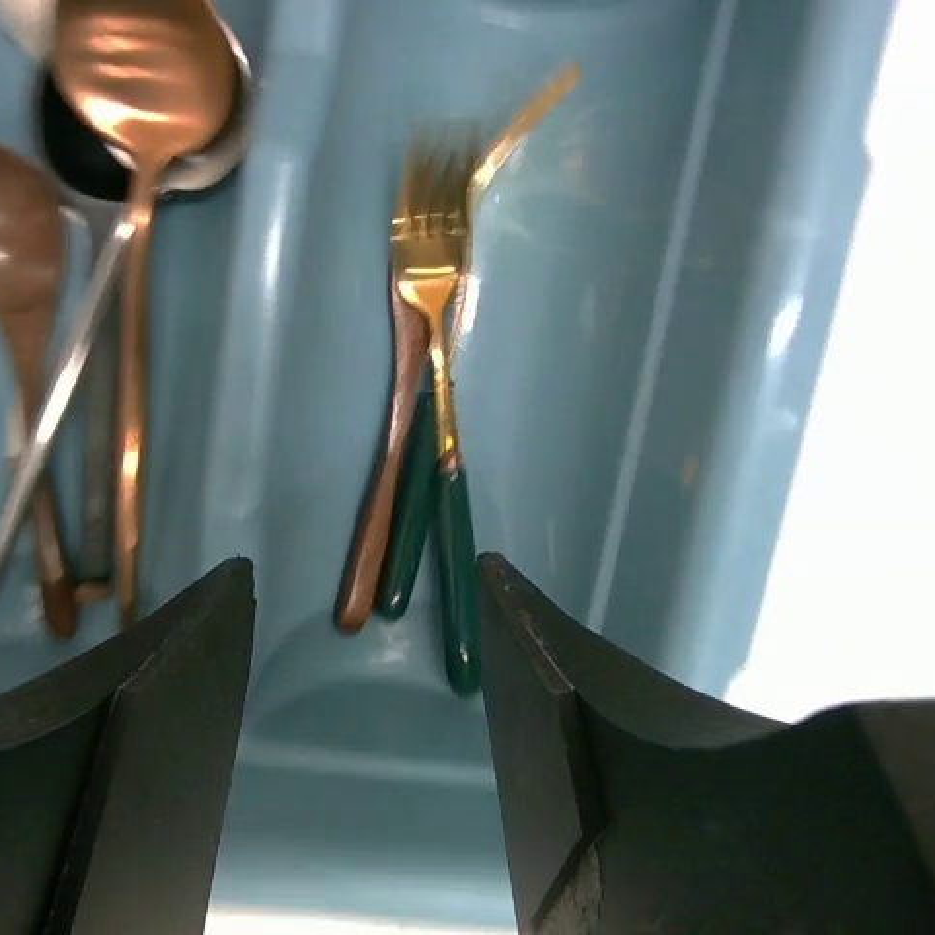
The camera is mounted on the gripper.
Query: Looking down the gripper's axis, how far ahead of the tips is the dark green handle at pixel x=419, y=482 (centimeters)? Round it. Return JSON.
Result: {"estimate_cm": 8}
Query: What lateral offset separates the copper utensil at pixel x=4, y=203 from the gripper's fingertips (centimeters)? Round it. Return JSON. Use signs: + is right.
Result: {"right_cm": -11}
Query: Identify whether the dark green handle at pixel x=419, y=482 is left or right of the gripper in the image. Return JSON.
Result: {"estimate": "right"}
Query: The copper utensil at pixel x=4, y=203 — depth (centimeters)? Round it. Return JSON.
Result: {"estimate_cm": 22}
